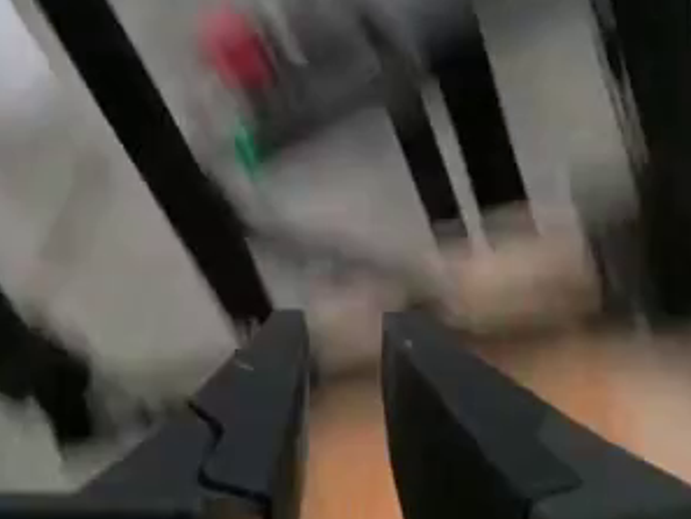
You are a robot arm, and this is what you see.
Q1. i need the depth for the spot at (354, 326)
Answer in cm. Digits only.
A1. 78

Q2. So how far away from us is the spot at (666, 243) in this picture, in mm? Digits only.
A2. 667

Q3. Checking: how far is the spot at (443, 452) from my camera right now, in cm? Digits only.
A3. 8

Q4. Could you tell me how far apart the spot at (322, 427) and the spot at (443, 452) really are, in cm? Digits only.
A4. 62

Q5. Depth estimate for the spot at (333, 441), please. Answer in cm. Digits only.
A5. 69

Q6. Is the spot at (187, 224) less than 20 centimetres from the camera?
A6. No

